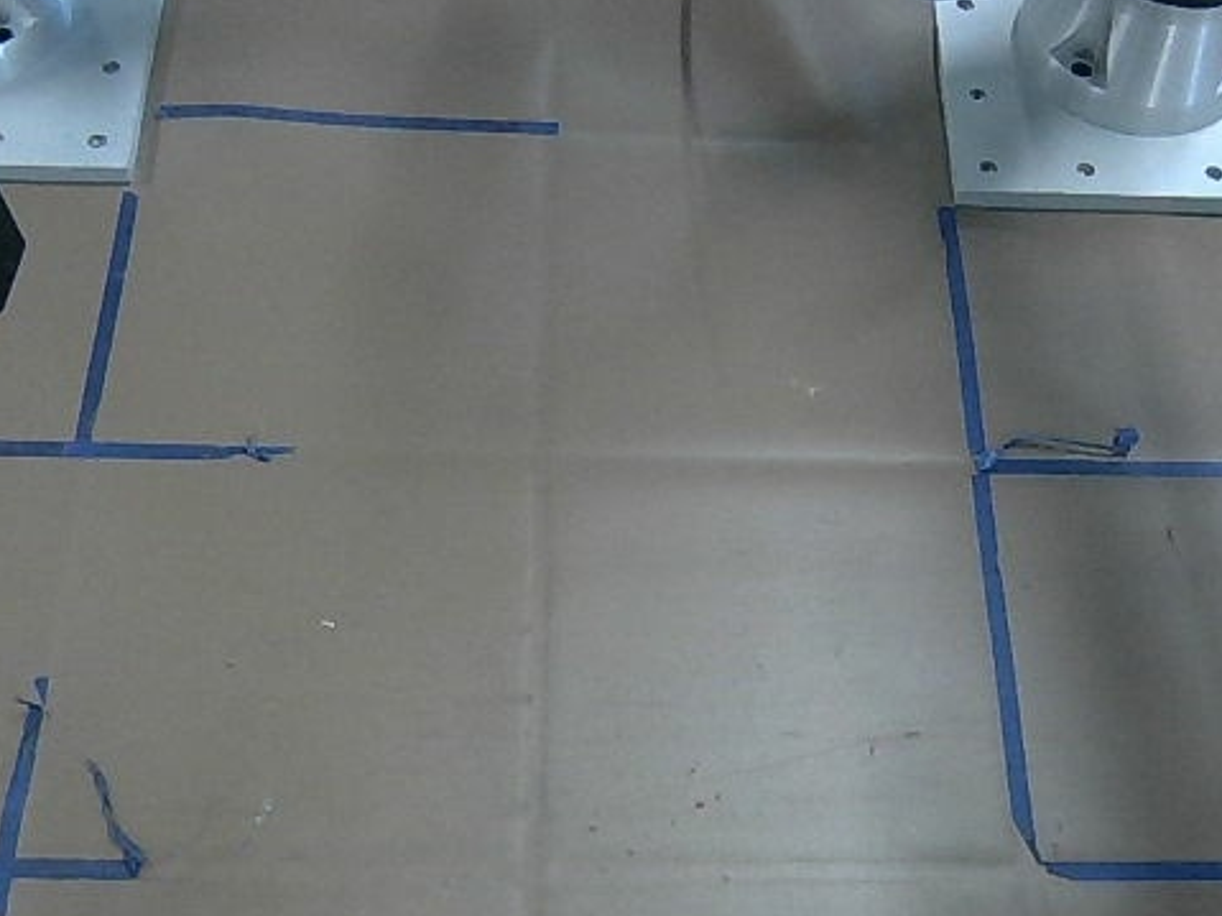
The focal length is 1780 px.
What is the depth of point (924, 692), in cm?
91.1
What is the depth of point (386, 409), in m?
0.984
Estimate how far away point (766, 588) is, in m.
0.938
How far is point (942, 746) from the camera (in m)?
0.898
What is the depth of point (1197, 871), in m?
0.869
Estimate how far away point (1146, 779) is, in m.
0.898
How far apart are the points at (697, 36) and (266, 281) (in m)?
0.325
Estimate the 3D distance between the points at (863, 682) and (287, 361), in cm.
37.0
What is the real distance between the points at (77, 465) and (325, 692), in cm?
19.4
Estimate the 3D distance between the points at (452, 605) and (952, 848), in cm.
28.4
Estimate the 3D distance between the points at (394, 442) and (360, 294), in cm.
10.7
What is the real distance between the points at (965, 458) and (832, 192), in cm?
20.4
